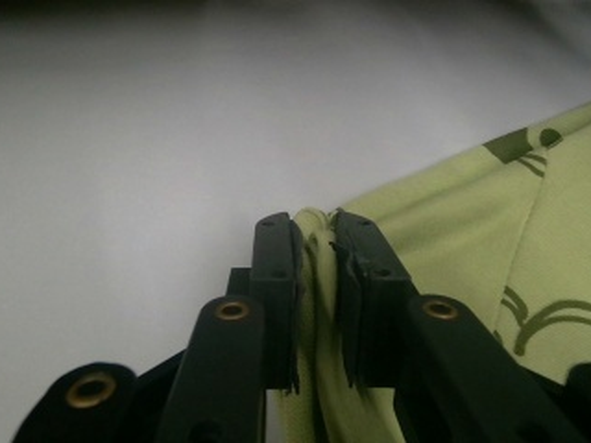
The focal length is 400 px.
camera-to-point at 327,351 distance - 82 millimetres
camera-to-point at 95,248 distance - 110 millimetres
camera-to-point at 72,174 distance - 120 millimetres
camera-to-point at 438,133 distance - 131 millimetres
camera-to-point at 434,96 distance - 146 millimetres
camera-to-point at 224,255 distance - 96 millimetres
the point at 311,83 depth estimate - 145 millimetres
